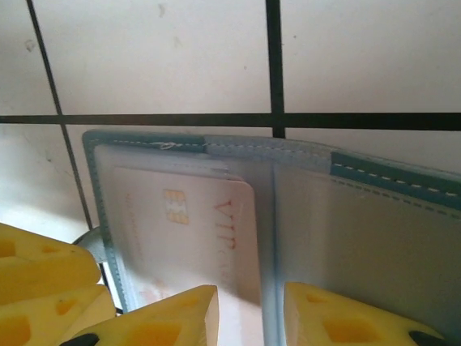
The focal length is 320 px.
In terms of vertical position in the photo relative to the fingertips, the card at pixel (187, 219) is further up.
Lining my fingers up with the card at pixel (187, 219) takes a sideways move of 20 millimetres left.
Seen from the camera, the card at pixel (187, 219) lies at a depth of 101 millimetres.
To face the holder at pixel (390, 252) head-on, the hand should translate 34 millimetres right and 22 millimetres up.
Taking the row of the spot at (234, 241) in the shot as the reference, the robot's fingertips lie below it.
